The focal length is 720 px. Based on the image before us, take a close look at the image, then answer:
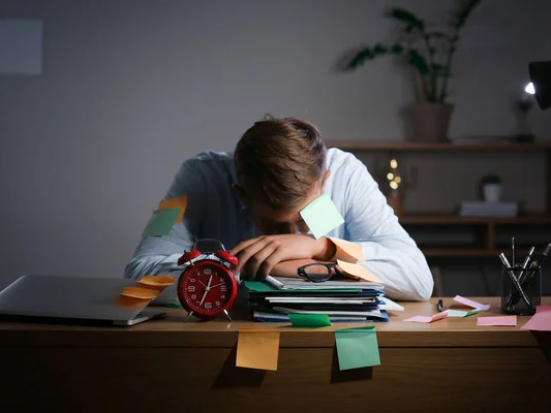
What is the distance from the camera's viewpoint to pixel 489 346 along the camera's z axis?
3.98 feet

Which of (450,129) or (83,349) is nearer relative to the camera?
(83,349)

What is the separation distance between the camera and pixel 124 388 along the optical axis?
3.96 ft

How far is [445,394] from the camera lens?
121 centimetres

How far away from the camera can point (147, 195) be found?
4060mm

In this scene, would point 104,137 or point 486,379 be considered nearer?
point 486,379

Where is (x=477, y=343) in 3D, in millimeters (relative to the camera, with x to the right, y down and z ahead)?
(341, 232, 1213)

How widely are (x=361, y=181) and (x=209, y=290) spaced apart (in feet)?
2.70

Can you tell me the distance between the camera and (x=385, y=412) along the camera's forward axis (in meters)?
1.20

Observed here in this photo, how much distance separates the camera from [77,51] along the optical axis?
4.03 meters

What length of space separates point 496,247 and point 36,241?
101 inches

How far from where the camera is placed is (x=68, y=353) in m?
1.21

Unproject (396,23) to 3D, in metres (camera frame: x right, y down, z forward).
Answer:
(0.67, -1.02, 3.97)

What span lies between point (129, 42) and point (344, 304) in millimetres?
3099

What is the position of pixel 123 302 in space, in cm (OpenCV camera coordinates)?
(-28, 18, 134)

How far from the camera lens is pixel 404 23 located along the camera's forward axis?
3.96m

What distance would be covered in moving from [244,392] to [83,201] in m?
3.06

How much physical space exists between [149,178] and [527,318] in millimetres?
2965

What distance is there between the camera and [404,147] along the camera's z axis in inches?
146

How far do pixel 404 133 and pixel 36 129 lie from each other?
2.06m
